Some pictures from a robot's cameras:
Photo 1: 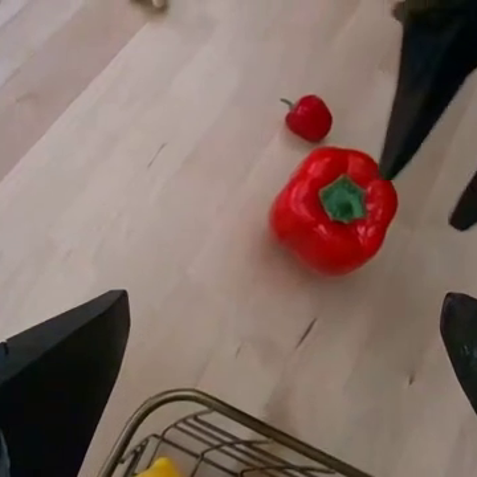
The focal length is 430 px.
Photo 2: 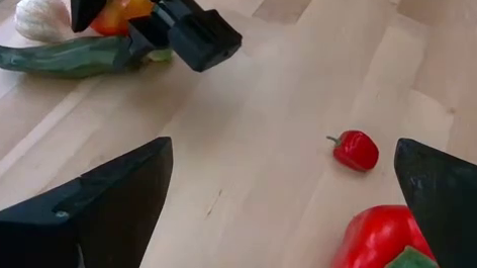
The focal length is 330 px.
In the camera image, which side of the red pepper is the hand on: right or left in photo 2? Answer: Left
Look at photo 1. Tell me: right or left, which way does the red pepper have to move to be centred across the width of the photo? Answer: Left
